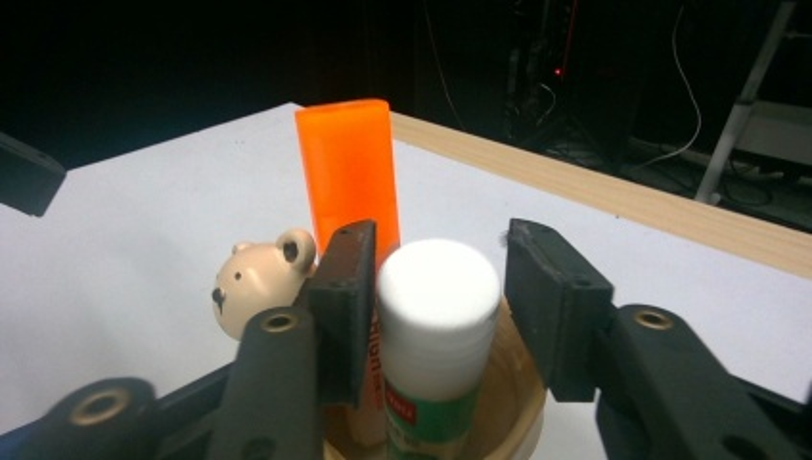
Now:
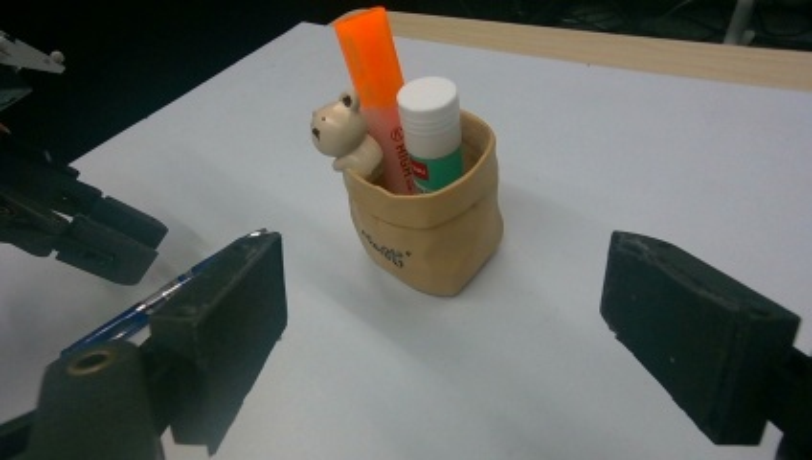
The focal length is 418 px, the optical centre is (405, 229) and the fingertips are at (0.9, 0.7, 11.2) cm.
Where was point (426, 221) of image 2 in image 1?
out of view
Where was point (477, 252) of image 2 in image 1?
out of view
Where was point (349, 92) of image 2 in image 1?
[297, 236]
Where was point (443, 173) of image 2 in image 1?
[445, 425]
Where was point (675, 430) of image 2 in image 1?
out of view
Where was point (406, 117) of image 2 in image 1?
[398, 332]
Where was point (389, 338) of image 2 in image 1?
out of view
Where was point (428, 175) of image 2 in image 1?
[415, 419]
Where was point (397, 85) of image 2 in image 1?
[388, 242]
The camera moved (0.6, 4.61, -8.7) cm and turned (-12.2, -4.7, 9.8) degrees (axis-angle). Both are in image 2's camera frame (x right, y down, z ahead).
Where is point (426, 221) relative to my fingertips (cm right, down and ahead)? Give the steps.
Match in image 1: out of view, so can't triangulate
Depth ≈ 18.1 cm
Right of the camera = (x - centre x) * depth / focal length = (426 - 405) * 18.1 / 418 = 0.9 cm
Down from the camera = (y - centre y) * depth / focal length = (221 - 229) * 18.1 / 418 = -0.3 cm
Offset = (right, down, depth) - fingertips = (0.9, -0.3, 18.1) - (0.9, 0.7, 11.2) = (0.0, -1.0, 6.9) cm
If I closed now, would that point be between the fingertips? no
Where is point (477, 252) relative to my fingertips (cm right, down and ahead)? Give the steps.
Match in image 1: out of view, so can't triangulate
Depth ≈ 21.1 cm
Right of the camera = (x - centre x) * depth / focal length = (477 - 405) * 21.1 / 418 = 3.6 cm
Down from the camera = (y - centre y) * depth / focal length = (252 - 229) * 21.1 / 418 = 1.2 cm
Offset = (right, down, depth) - fingertips = (3.6, 1.2, 21.1) - (0.9, 0.7, 11.2) = (2.7, 0.5, 9.9) cm
If I closed now, would that point be between the fingertips? no
